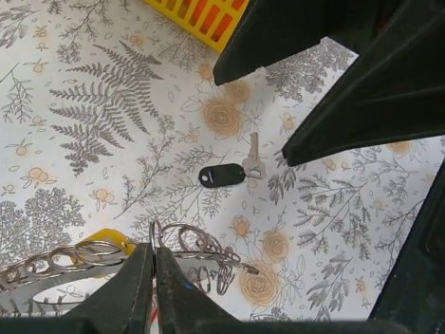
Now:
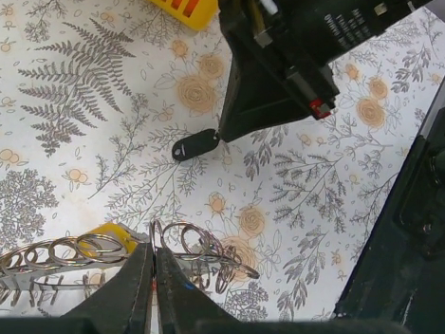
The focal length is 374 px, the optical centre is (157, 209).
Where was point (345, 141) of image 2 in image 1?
[370, 167]
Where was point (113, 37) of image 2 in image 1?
[142, 59]
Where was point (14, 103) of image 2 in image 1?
[45, 123]
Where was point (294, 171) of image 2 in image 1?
[318, 196]
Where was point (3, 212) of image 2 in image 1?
[31, 229]
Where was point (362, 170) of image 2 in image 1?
[387, 196]
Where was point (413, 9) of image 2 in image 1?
moved
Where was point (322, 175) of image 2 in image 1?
[346, 200]
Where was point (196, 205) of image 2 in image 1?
[221, 228]
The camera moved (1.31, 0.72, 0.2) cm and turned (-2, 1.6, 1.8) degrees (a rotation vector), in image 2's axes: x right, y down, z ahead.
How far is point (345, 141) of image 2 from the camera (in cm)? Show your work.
In image 1: (370, 167)
Lens distortion: small
Without the rotation = (370, 167) rotated by (2, -1.6, -1.8) degrees = (356, 148)
Parallax in x = 356 - 345 = 11 px
Pixels from centre = 356 - 157 = 199 px
Depth = (focal length * move right - pixels from centre * move ahead) / parallax = (374 * 1.31 - 199 * 0.2) / 11 = (489.94 - 39.8) / 11 = 450.14 / 11 = 40.9 cm
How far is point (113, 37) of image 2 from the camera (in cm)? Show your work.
In image 1: (142, 59)
Lens distortion: small
Without the rotation = (142, 59) rotated by (2, -1.6, -1.8) degrees = (126, 44)
Parallax in x = 126 - 113 = 13 px
Pixels from centre = 126 - 157 = -31 px
Depth = (focal length * move right - pixels from centre * move ahead) / parallax = (374 * 1.31 - (-31) * 0.2) / 13 = (489.94 - (-6.2)) / 13 = 496.14 / 13 = 38.2 cm
